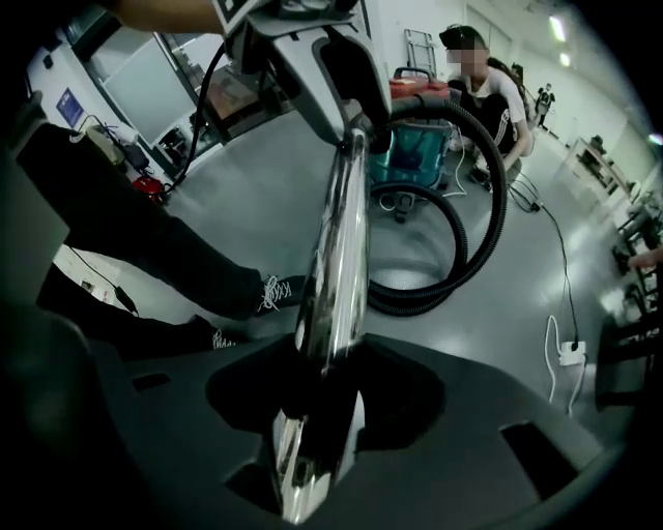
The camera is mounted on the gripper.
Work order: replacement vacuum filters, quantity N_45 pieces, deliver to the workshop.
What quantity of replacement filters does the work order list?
N_45 pieces
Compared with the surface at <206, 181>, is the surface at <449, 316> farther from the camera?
No.
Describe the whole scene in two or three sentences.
A shiny metal tube runs up the middle of a wide-angle view of a room with a smooth grey floor. Behind it, a person in a cap crouches beside a teal and red machine with a black ribbed hose. Someone in dark trousers and shoes is at the left, and a white power strip with cables lies on the floor at the right.
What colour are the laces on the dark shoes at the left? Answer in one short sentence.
The laces are white.
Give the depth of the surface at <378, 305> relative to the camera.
Roughly 44.5 centimeters.
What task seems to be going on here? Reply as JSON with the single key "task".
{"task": "handling or setting up a vacuum cleaner"}
